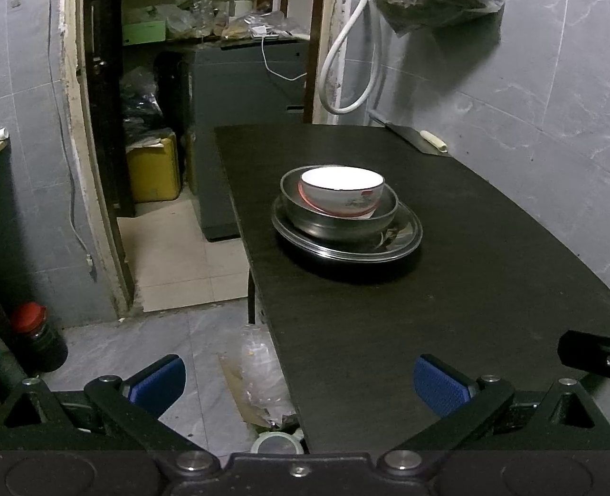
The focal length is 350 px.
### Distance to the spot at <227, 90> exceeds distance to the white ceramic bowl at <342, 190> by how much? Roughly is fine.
Around 90 cm

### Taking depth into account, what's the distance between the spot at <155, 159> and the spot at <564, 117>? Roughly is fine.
Around 175 cm

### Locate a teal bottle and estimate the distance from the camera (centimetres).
There isn't a teal bottle in this view.

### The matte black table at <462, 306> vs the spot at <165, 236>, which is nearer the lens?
The matte black table at <462, 306>

